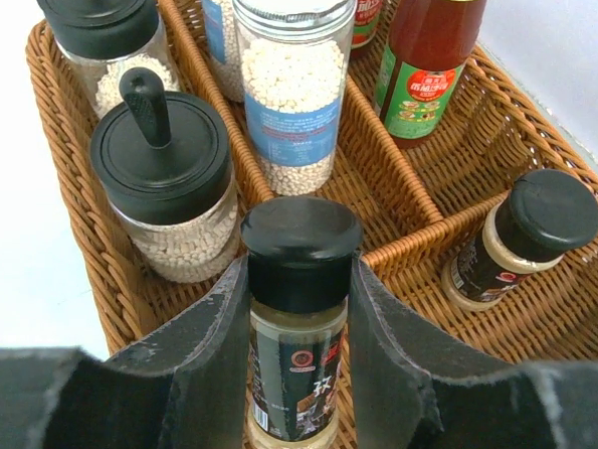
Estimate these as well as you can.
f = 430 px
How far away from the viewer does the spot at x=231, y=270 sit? 13.3 cm
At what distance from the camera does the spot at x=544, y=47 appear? 40.9 cm
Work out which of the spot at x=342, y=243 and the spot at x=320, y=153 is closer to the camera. the spot at x=342, y=243
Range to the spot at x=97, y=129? 19.8 cm
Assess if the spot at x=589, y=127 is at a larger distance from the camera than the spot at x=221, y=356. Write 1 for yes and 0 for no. 1
